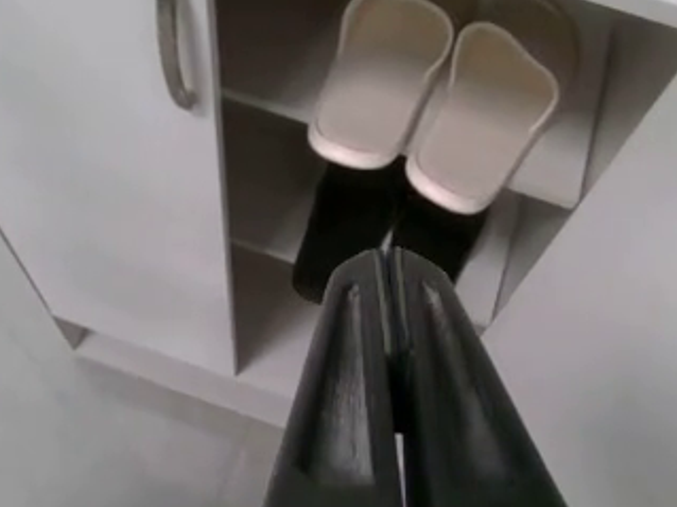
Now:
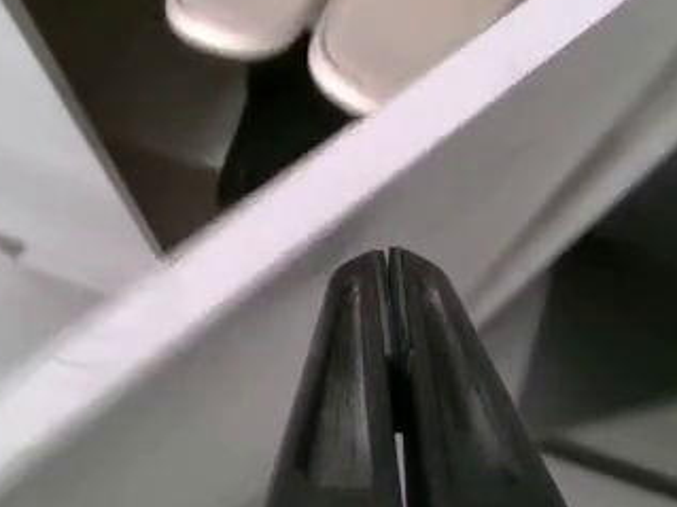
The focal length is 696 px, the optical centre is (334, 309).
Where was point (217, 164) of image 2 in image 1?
[292, 257]
